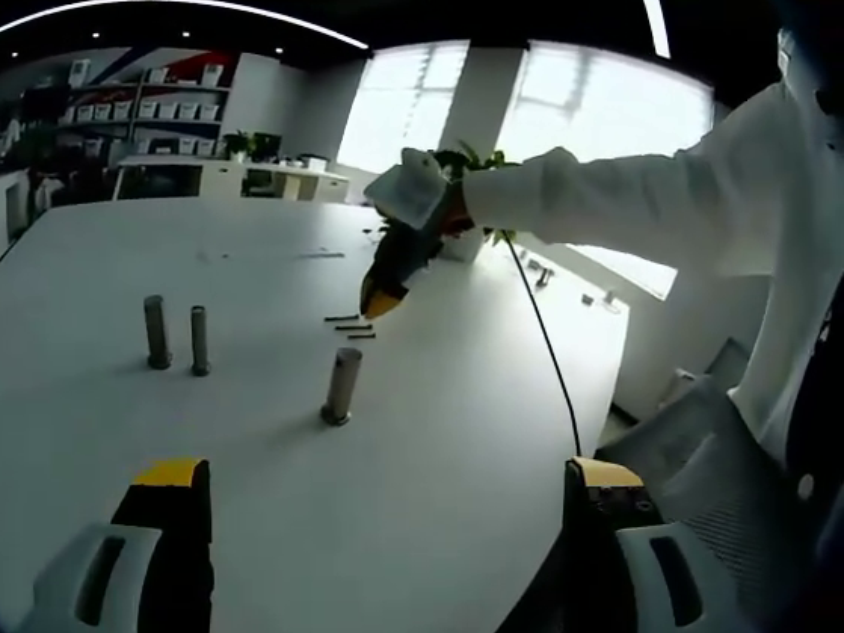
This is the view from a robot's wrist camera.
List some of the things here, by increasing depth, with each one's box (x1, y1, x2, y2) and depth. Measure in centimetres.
- metal cylinder: [190, 305, 211, 376], 22.9 cm
- metal cylinder: [143, 295, 172, 370], 23.6 cm
- metal cylinder: [320, 347, 362, 426], 24.9 cm
- white desk: [113, 154, 350, 202], 237.6 cm
- green potted plant: [222, 131, 254, 162], 265.7 cm
- white storage box: [159, 101, 177, 119], 311.7 cm
- white storage box: [199, 104, 219, 121], 356.5 cm
- white storage box: [196, 137, 216, 157], 385.6 cm

